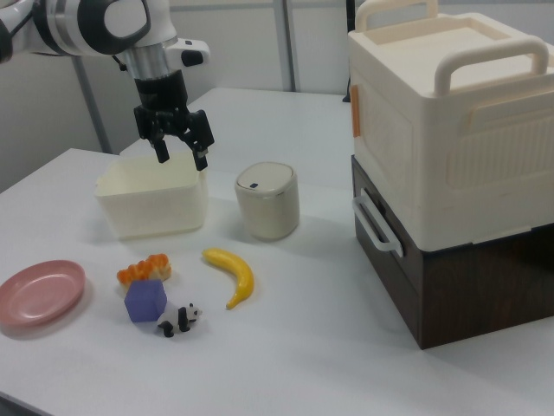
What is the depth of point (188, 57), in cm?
80.1
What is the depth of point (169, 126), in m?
0.855
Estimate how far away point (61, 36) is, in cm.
70.0
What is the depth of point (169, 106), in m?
0.827
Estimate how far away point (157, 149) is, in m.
0.921
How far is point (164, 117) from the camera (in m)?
0.864
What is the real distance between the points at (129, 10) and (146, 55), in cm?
8.5
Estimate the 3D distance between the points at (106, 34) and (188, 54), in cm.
14.4
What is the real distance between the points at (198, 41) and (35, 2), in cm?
23.6
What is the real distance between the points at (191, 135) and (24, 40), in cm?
27.4
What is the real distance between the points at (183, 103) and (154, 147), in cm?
12.0
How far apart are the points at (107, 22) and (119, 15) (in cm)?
2.0
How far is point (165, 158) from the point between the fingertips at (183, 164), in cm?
4.4
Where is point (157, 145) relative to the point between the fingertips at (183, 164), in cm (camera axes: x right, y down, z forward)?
-4.4, -3.4, 0.2
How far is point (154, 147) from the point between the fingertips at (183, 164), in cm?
5.8
